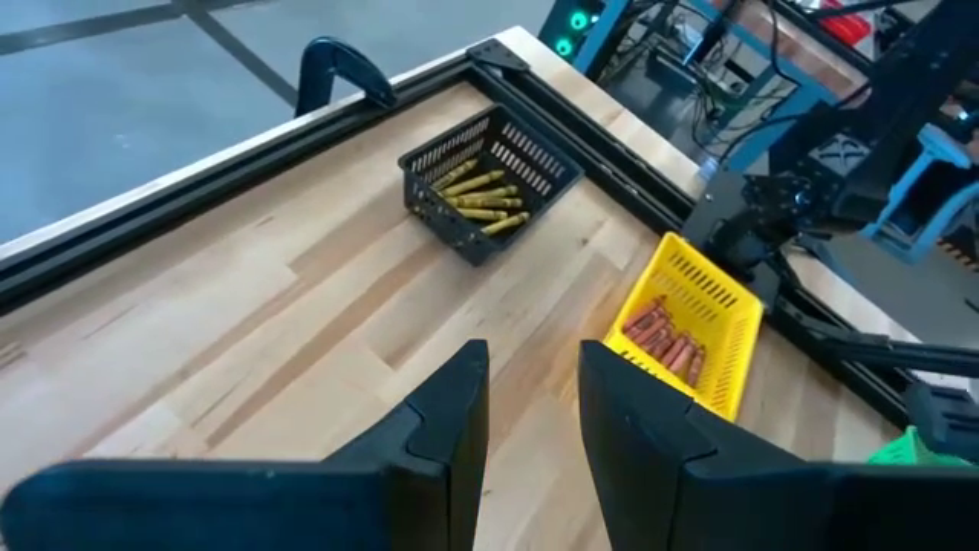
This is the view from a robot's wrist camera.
distance from fingertips to the yellow crayon near [494, 175] - 16 in.
